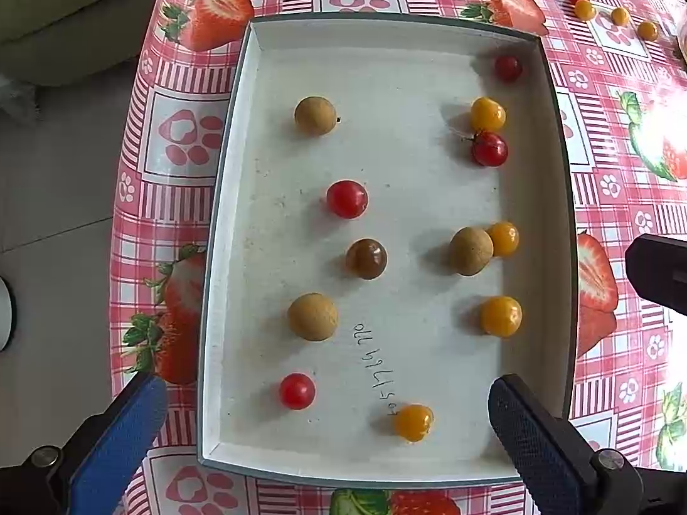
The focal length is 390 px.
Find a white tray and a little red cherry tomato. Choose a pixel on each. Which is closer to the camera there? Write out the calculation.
White tray: pixel (400, 79), depth ≈ 24.9 cm
Little red cherry tomato: pixel (344, 199), depth ≈ 21.9 cm
Depths: 21.9 < 24.9
Answer: little red cherry tomato
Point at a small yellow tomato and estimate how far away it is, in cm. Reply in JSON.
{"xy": [501, 315], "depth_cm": 20.1}
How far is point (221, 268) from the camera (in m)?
0.229
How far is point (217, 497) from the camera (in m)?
0.219
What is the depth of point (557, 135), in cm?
20.4
